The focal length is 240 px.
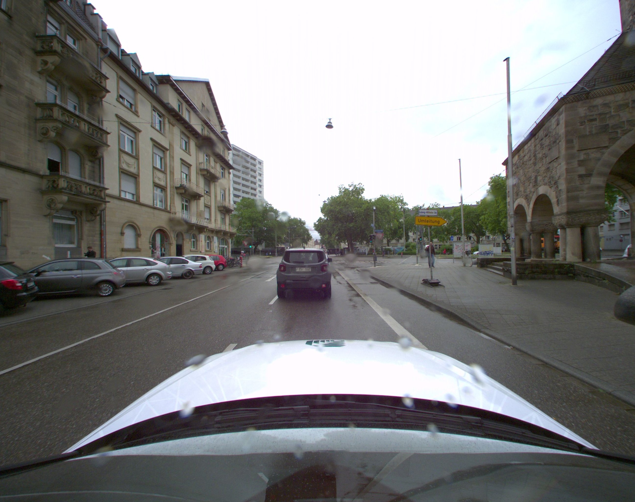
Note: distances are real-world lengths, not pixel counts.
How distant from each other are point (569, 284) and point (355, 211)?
5532 centimetres

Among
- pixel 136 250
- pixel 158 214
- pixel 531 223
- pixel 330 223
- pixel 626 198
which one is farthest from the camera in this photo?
pixel 330 223

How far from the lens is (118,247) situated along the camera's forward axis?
17.1 meters

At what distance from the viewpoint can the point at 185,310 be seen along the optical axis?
6613 millimetres

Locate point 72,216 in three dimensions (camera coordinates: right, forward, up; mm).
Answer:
(-14991, 14283, 1938)

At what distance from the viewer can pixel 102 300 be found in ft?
29.1

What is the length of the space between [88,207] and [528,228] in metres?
25.3

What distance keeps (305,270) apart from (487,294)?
5.49m

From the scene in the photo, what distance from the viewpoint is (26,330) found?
540 centimetres

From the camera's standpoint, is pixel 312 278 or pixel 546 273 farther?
pixel 546 273

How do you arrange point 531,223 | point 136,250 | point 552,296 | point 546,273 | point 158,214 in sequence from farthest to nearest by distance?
point 158,214
point 136,250
point 531,223
point 546,273
point 552,296

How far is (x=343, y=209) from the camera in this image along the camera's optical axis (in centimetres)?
6393

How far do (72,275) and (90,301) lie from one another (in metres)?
1.35

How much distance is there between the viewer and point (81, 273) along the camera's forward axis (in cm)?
902

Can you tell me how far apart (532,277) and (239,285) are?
12538mm

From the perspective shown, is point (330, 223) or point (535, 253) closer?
point (535, 253)

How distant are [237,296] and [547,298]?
29.6ft

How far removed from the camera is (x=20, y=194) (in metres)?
11.6

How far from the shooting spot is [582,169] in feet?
28.5

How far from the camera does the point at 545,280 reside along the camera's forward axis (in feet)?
28.2

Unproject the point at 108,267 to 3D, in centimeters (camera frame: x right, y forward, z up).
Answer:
(-864, 960, -71)

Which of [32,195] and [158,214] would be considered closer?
[32,195]

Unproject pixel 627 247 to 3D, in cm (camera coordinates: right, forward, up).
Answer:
(1680, 1307, 14)
